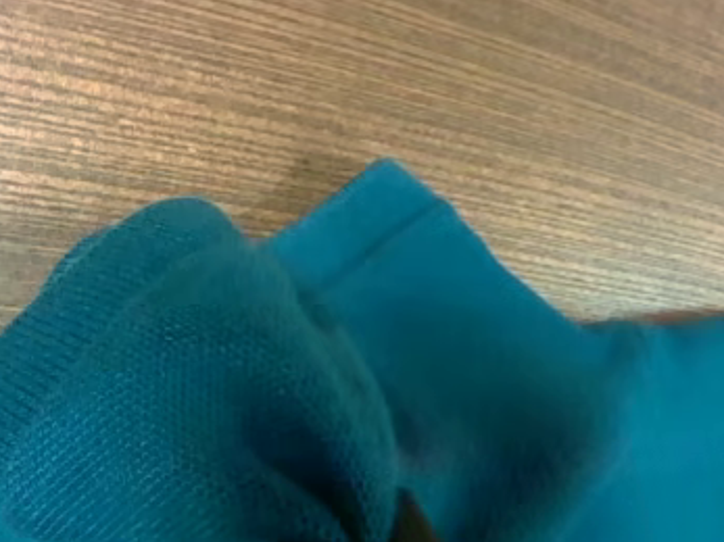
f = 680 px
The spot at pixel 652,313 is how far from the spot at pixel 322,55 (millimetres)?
146

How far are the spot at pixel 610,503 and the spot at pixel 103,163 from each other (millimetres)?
194

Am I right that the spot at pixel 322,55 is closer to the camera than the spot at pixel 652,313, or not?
Yes.

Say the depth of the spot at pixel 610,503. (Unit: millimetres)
230

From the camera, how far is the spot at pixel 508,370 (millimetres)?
216

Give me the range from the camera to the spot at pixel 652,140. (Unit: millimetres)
249

